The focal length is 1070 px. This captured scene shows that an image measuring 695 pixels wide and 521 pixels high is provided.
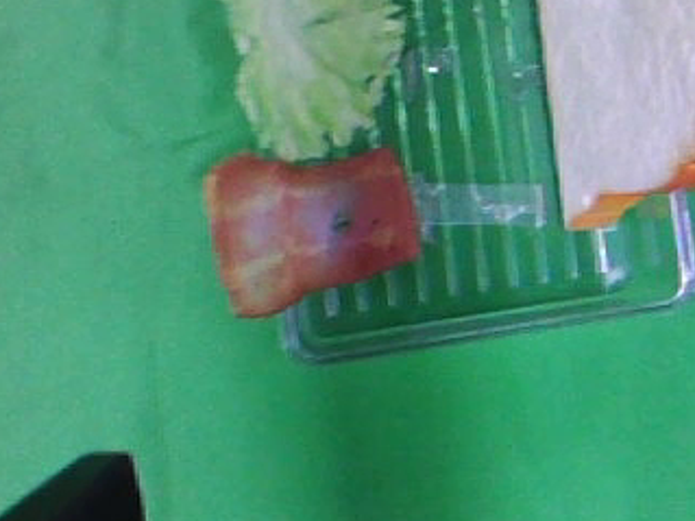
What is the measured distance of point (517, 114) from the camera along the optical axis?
0.387 m

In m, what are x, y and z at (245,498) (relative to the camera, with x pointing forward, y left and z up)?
(0.375, 0.034, -0.081)

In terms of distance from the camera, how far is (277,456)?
0.376 m

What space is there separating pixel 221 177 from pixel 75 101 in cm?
11.1

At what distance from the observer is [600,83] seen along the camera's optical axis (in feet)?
1.110

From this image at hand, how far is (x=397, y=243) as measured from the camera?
37.5 cm

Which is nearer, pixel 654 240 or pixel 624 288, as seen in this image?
pixel 654 240

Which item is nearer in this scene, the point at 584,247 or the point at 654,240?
the point at 654,240

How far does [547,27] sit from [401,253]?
3.82 inches

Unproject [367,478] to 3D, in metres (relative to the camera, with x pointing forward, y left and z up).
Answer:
(0.377, -0.007, -0.076)

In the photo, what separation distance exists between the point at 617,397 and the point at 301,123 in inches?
5.90

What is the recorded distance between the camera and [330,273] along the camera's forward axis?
37.3 centimetres

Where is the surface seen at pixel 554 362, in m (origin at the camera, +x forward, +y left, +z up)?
(0.383, -0.075, -0.037)

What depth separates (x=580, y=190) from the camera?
36.1 cm

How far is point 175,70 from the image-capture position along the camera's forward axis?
0.384 m

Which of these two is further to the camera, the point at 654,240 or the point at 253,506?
the point at 253,506

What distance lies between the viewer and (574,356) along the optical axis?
383 millimetres

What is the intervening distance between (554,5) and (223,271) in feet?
0.536

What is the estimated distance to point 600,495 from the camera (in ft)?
1.248

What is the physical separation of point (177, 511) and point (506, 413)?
117 millimetres

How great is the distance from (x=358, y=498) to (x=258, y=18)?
0.542 ft
